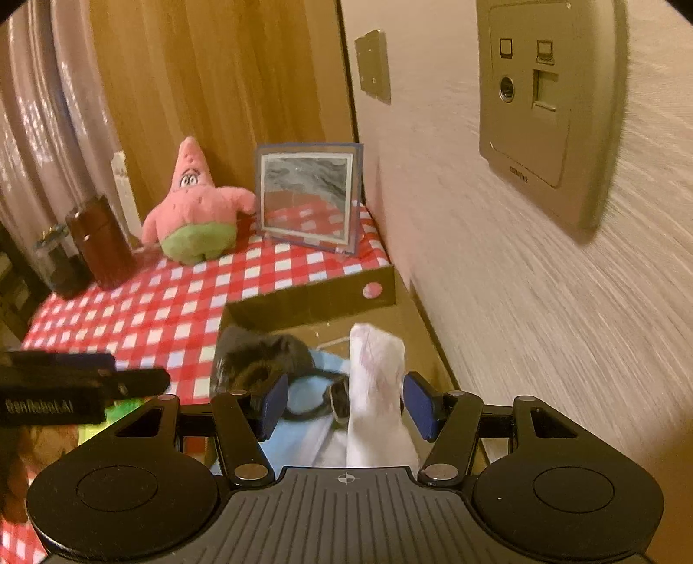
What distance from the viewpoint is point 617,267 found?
7.6cm

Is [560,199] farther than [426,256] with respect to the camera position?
No

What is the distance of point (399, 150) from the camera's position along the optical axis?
1.078 feet

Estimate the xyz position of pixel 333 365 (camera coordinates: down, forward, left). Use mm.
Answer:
(83, 315, 13)

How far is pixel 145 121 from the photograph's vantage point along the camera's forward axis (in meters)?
0.519

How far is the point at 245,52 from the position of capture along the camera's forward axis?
1.574 feet

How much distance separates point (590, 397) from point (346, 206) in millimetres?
435

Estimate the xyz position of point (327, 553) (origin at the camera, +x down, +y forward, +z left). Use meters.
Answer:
(0.040, 0.035, 0.003)

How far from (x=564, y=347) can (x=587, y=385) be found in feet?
0.068

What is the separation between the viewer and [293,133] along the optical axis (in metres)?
0.601

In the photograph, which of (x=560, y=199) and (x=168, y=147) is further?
(x=168, y=147)

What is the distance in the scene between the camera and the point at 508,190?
13.8cm

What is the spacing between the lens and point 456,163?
19.3 cm

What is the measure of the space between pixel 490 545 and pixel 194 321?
1.619 feet

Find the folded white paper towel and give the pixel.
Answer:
(376, 390)

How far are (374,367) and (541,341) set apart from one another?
11.8 cm

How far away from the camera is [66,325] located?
49.6 centimetres

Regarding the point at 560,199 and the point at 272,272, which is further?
the point at 272,272
